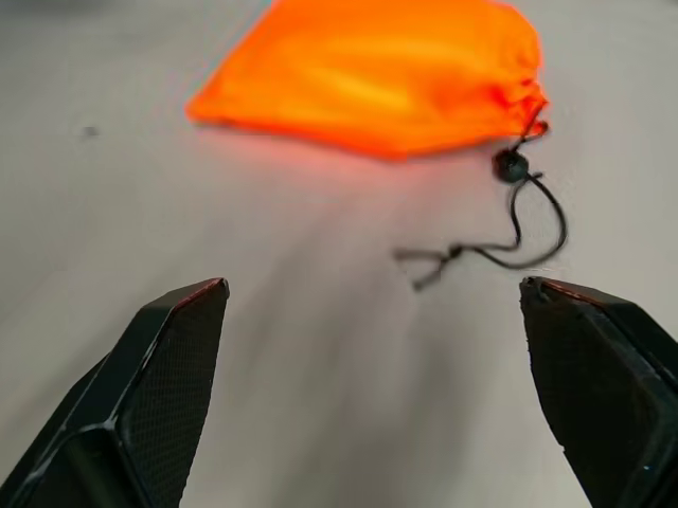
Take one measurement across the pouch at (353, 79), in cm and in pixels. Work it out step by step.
Real size ≈ 17.8 cm
Edges: (208, 79), (537, 79)
Size in pixels = 537 − 208 = 329 px
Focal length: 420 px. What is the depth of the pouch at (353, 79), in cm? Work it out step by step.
Depth = focal length × real size ÷ size in pixels = 420 × 17.8 ÷ 329 = 22.7 cm
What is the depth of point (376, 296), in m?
0.186
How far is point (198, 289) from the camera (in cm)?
8.9
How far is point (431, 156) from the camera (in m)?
0.239
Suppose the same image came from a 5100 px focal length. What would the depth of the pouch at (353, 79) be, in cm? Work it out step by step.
Depth = focal length × real size ÷ size in pixels = 5100 × 17.8 ÷ 329 = 275.9 cm
